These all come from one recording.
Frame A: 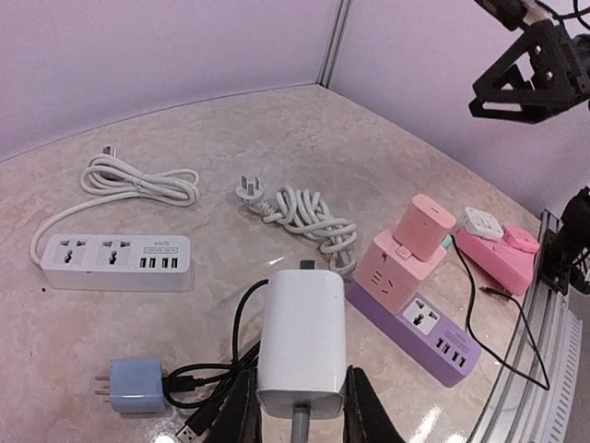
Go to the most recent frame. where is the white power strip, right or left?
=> left
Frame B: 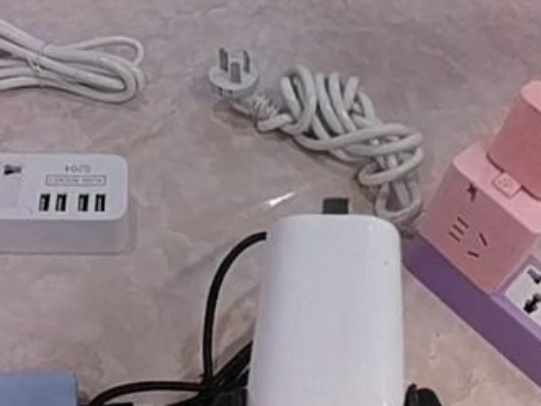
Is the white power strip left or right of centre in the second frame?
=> left
